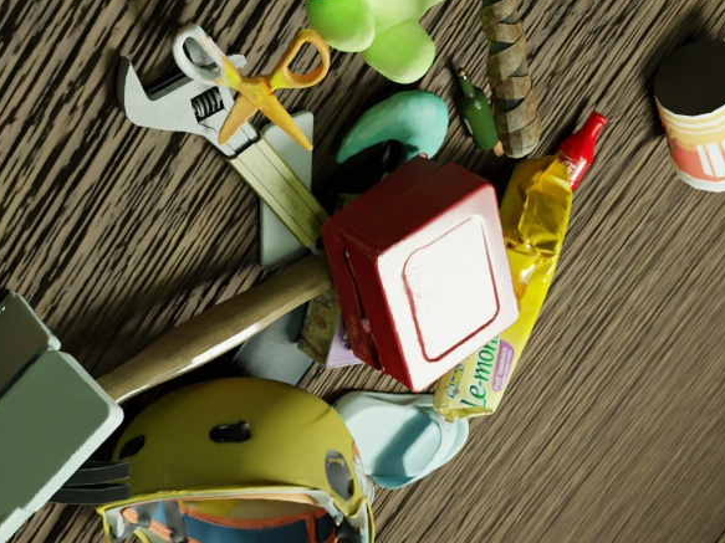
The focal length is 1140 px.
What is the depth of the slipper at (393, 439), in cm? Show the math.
Edge pixels: (344, 422), (469, 422)
Real size across the line of sight ≈ 13.2 cm
Size in pixels = 469 - 344 = 125 px
Depth = focal length * real size / size in pixels = 1140 * 13.2 / 125 = 120.4 cm
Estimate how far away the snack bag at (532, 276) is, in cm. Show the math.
Edge pixels: (555, 157), (462, 418)
Real size across the line of sight ≈ 26.5 cm
Size in pixels = sqrt((555 - 462)^2 + (418 - 157)^2) = 277 px
Depth = focal length * real size / size in pixels = 1140 * 26.5 / 277 = 109.1 cm
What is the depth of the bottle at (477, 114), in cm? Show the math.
Edge pixels: (463, 69), (485, 150)
Real size across the line of sight ≈ 7.2 cm
Size in pixels = sqrt((485 - 463)^2 + (150 - 69)^2) = 84 px
Depth = focal length * real size / size in pixels = 1140 * 7.2 / 84 = 97.7 cm
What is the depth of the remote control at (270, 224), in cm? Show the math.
Edge pixels: (296, 112), (292, 260)
Real size across the line of sight ≈ 11.5 cm
Size in pixels = sqrt((296 - 292)^2 + (260 - 112)^2) = 148 px
Depth = focal length * real size / size in pixels = 1140 * 11.5 / 148 = 88.6 cm
